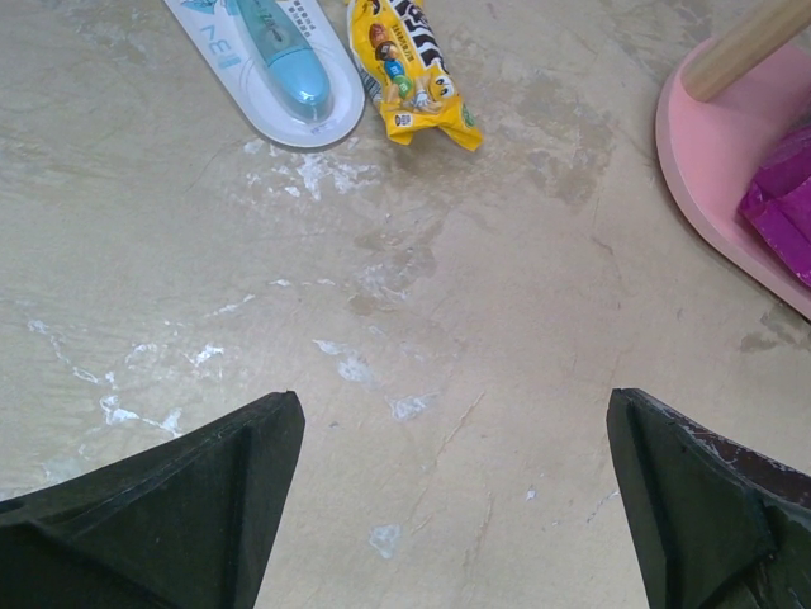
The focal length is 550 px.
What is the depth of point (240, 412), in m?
0.122
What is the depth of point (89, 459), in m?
0.254
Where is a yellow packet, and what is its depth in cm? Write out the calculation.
Location: (411, 88)
Endpoints: (369, 94), (443, 61)
Apparent size = sqrt((443 - 369)^2 + (94 - 61)^2) = 81 px
Real size: about 4.8 cm
Depth = focal length * real size / apparent size = 550 * 4.8 / 81 = 32.6 cm
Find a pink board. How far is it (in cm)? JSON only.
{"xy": [716, 136], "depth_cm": 36.6}
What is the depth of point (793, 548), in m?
0.063
